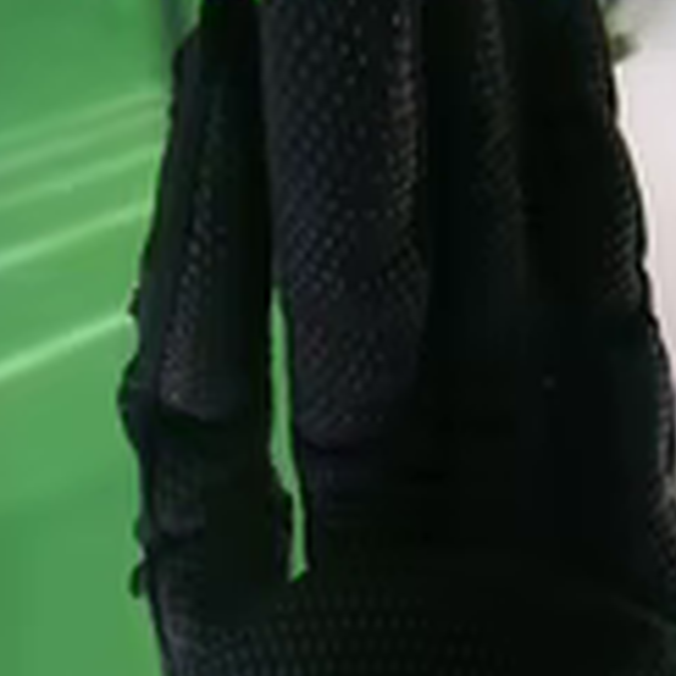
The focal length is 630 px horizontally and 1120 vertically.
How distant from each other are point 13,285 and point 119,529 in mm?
331

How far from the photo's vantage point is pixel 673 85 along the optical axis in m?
2.57

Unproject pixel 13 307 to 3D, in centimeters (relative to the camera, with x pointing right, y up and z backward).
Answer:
(-56.0, 3.3, -119.1)

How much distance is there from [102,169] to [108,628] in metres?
0.53

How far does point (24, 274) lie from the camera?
46.64 inches

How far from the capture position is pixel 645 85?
2675 millimetres

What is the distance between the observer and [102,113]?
116.9cm

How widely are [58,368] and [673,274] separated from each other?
264.2 centimetres

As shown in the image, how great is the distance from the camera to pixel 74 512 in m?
1.30

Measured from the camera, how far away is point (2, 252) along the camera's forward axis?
116.9 cm

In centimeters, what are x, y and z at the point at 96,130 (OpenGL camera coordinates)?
(-42.0, 20.9, -117.1)

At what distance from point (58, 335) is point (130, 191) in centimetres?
19.5

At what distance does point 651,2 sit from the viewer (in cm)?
256.1

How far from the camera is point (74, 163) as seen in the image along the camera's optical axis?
3.843 feet

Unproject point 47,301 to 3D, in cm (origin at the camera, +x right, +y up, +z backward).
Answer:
(-51.1, 3.9, -120.4)

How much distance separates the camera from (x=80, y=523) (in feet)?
4.27
